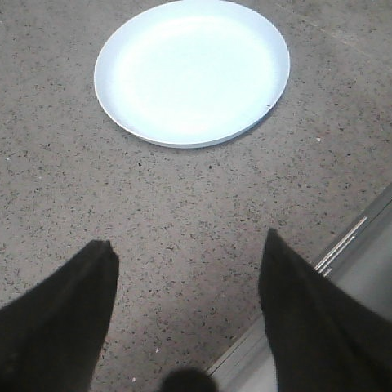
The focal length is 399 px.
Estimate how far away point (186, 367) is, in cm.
26.4
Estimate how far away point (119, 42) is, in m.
0.407
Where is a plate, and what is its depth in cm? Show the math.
Pixel: (192, 73)
Edges: (93, 74), (289, 74)
Size in pixels = 289 − 93 = 196 px
True size ≈ 18.2 cm
Distance = focal length × true size ÷ size in pixels = 399 × 18.2 ÷ 196 = 37.0 cm
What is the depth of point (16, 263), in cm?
31.4
